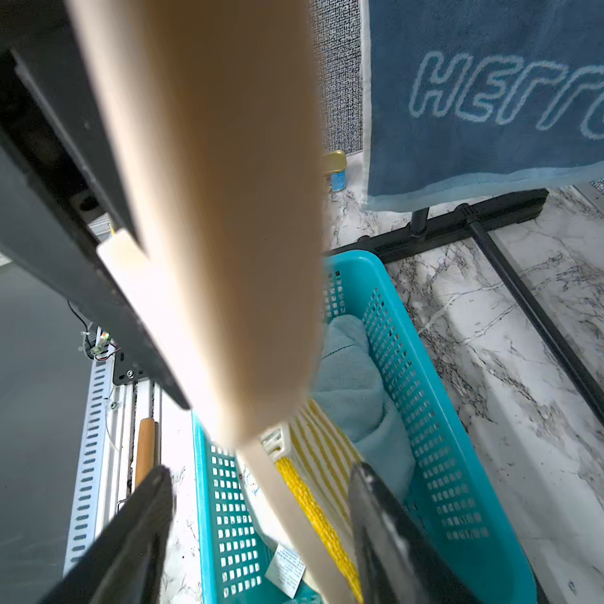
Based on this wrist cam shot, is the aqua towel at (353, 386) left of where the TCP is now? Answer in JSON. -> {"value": false}
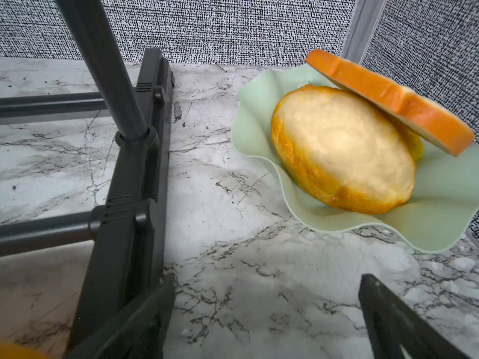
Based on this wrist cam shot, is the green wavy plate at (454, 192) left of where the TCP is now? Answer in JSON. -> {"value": false}
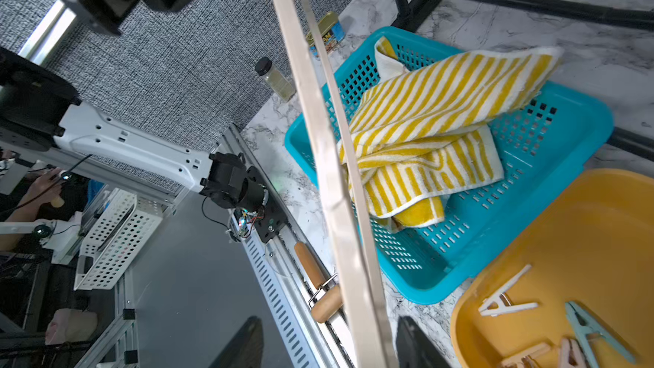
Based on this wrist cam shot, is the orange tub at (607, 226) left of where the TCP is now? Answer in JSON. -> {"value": false}
